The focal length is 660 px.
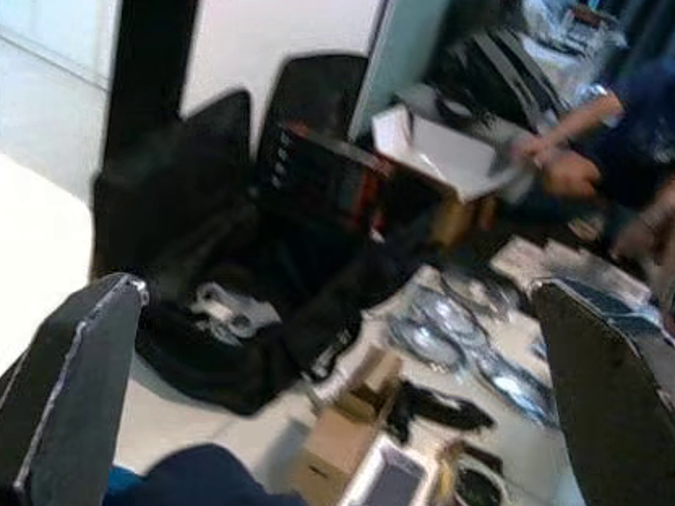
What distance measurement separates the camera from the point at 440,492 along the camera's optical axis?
124.1cm

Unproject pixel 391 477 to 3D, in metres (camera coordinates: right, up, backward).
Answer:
(0.095, -0.401, -1.217)

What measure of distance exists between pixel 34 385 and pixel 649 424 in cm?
7.3

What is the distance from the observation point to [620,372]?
0.290ft

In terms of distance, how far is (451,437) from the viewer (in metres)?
1.41

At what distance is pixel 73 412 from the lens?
80mm

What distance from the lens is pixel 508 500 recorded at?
1.30 m

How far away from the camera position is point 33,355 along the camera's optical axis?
0.08 meters

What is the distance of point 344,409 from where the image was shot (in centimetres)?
112.2

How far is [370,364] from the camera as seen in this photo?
1.18 metres

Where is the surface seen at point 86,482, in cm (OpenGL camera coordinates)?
(-3.2, -2.9, -8.4)

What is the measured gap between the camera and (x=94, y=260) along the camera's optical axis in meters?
1.26

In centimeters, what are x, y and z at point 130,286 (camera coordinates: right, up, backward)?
(-3.4, -0.5, -10.6)
